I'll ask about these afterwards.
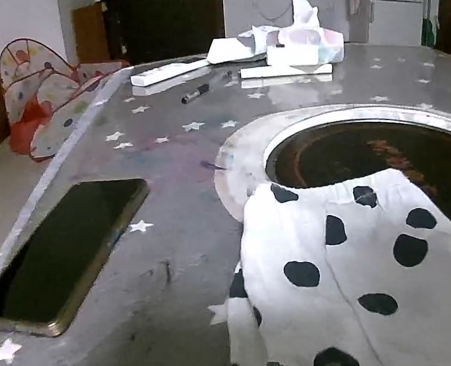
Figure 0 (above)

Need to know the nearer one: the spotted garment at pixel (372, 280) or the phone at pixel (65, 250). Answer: the spotted garment
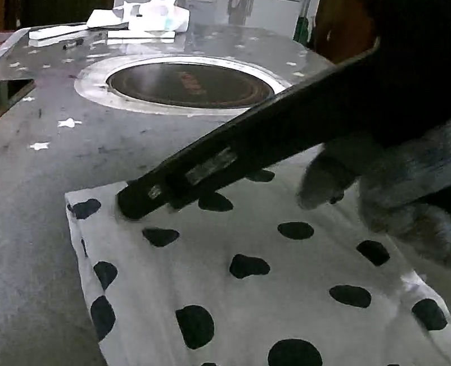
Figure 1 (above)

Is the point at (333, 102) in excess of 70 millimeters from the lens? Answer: Yes.
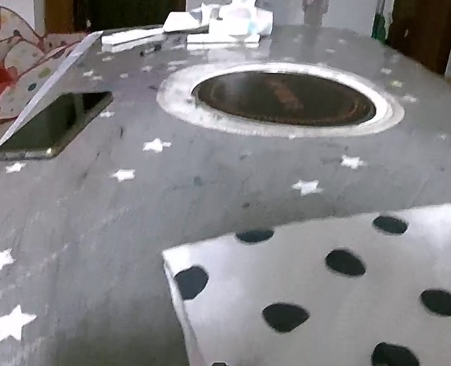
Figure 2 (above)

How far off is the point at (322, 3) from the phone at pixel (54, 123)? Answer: About 3456 millimeters apart.
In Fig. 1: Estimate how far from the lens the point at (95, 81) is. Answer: It's roughly 550 millimeters from the lens.
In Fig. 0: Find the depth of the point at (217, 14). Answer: 3610 millimeters.
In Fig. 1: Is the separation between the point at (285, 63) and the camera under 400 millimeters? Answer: No.
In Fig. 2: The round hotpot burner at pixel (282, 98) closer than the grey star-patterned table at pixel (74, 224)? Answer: No.
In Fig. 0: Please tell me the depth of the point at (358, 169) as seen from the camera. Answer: Looks like 349 millimeters.
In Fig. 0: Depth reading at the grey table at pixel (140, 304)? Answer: Somewhere near 230 millimeters.
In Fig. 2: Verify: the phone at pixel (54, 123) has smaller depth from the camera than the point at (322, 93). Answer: Yes.
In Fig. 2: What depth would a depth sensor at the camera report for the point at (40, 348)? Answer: About 191 millimeters from the camera.
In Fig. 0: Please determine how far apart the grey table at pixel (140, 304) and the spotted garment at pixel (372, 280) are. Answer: They're about 130 millimeters apart.
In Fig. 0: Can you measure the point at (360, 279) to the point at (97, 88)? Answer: About 2221 millimeters.
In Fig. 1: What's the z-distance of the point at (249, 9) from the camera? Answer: About 3492 millimeters.
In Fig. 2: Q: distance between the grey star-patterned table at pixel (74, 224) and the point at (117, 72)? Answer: They're about 399 millimeters apart.
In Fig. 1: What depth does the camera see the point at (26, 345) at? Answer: The point at (26, 345) sits about 179 millimeters away.
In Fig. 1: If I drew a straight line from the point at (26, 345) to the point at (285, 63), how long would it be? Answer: 692 millimeters or so.
